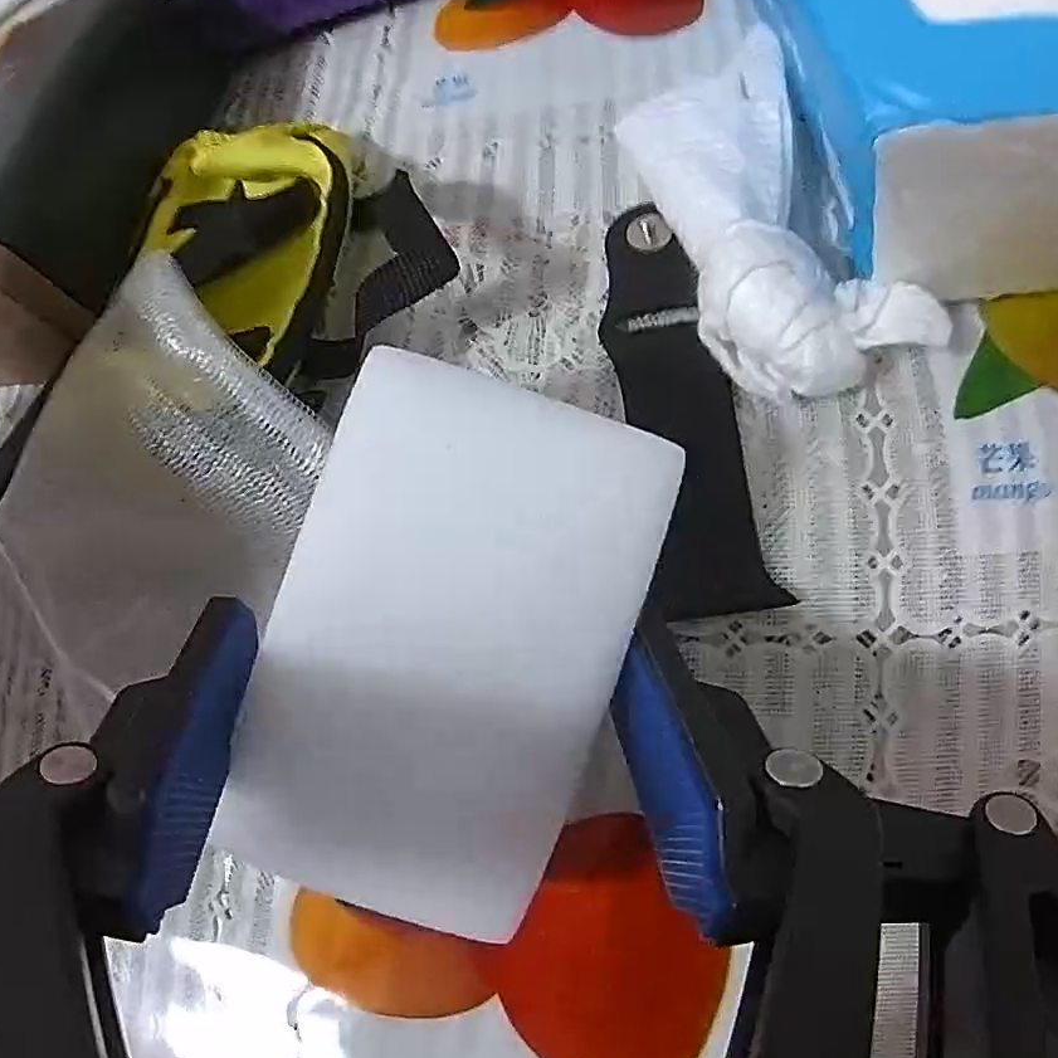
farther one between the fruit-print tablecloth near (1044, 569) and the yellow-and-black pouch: the yellow-and-black pouch
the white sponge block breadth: 4.9 centimetres
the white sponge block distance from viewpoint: 10.2 centimetres
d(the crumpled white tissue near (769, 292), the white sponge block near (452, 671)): 8.2 centimetres
